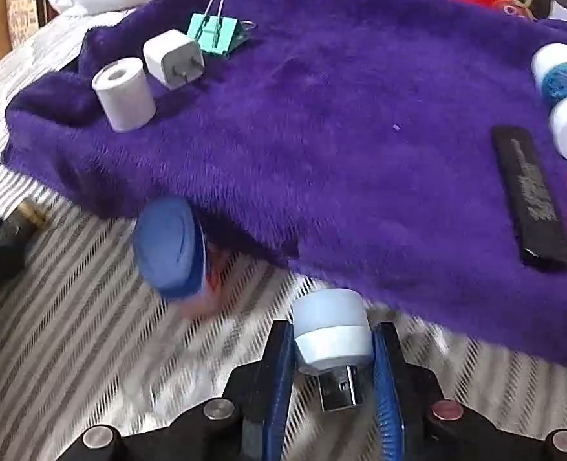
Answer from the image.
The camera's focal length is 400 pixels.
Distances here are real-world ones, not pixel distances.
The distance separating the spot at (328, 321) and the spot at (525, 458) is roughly 64 millimetres.
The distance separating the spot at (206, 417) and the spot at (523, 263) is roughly 126 millimetres.
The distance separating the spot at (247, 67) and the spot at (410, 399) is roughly 209 millimetres.
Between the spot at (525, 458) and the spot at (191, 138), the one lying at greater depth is the spot at (191, 138).
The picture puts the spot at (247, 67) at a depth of 230 millimetres.
